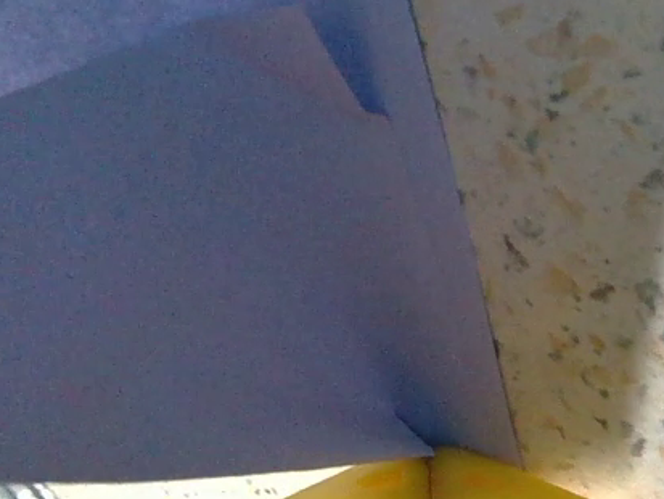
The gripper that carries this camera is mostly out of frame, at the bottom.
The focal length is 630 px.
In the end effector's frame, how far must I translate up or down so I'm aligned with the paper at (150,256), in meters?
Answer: Up: 0.027 meters.
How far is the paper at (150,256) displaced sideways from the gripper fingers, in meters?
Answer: Left: 0.045 meters.
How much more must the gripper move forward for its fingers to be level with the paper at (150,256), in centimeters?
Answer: 2.0 centimeters.
